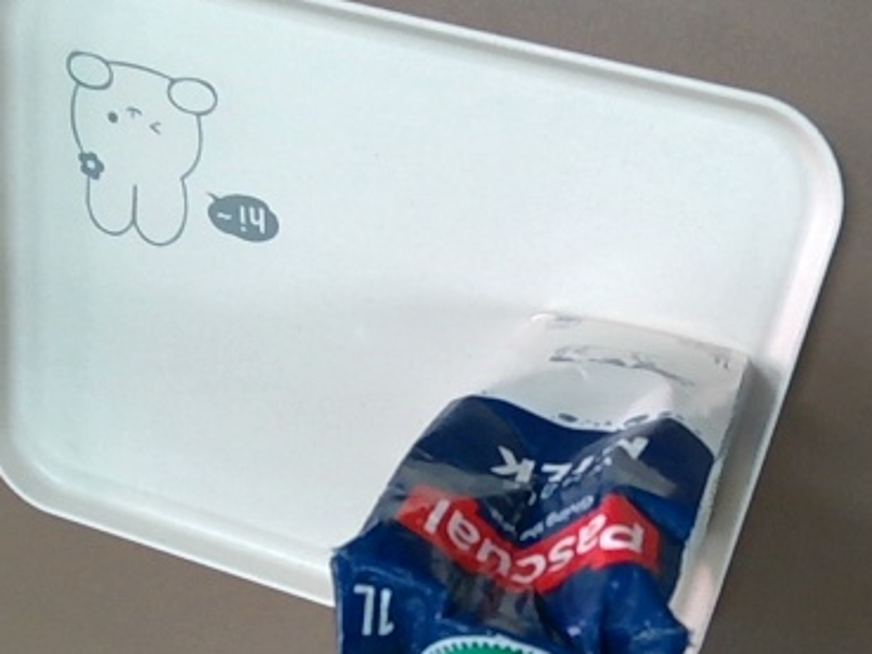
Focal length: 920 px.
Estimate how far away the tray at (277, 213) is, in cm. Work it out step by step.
Physical size ≈ 22.4 cm
Edge pixels: (296, 593), (426, 22)
Size in the image = sqrt((426 - 296)^2 + (593 - 22)^2) = 586 px
Depth = focal length * physical size / size in the image = 920 * 22.4 / 586 = 35.2 cm
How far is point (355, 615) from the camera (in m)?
0.148
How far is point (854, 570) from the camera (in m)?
0.327
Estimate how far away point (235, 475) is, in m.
0.372
